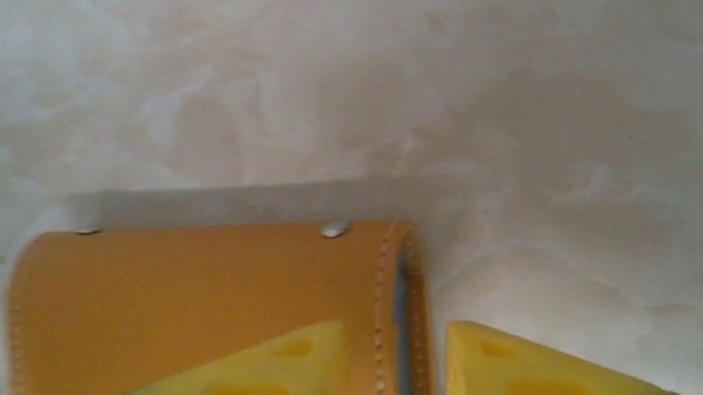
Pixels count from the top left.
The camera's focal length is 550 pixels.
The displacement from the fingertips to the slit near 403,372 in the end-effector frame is 0.1 centimetres to the right, 2.3 centimetres down and 1.5 centimetres forward.
